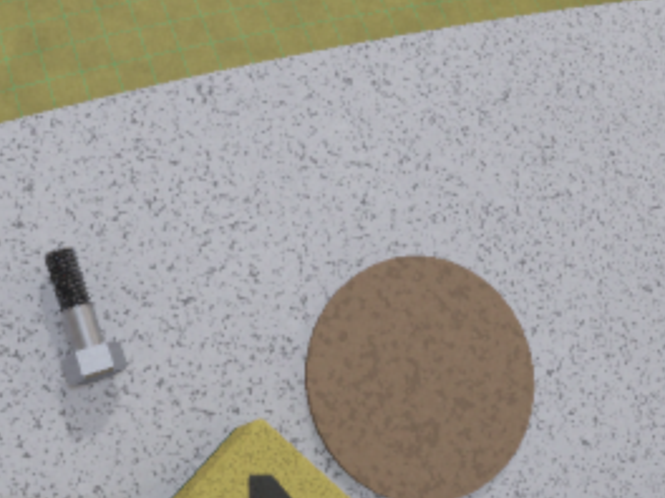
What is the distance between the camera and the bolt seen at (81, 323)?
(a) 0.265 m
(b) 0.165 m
a

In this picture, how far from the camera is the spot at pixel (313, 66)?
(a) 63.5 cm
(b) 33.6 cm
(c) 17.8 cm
b

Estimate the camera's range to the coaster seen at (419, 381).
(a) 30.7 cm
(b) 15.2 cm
a

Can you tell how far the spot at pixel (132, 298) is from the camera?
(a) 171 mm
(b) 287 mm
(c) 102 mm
b

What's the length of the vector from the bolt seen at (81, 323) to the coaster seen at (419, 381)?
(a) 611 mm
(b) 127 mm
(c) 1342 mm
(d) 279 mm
b

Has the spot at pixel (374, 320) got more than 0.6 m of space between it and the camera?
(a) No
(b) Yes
a

